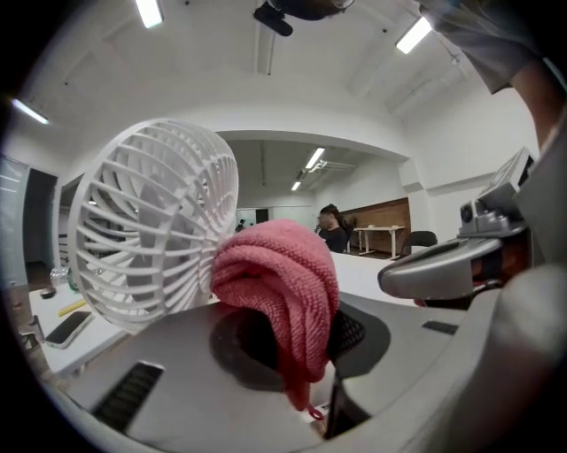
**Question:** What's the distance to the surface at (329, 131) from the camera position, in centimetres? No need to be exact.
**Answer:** 157 cm

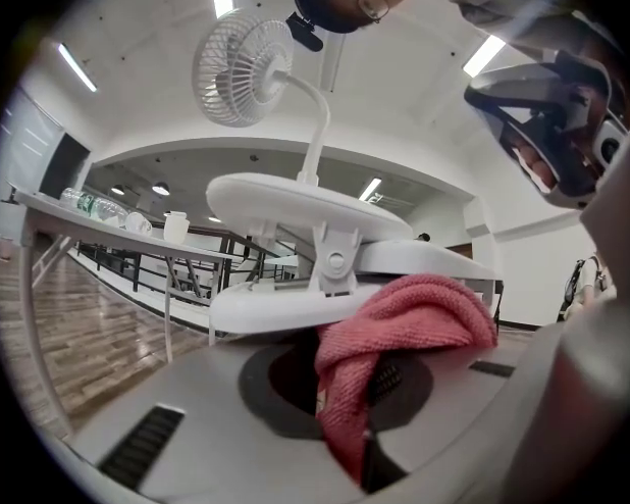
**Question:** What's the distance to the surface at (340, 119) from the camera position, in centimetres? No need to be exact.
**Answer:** 158 cm

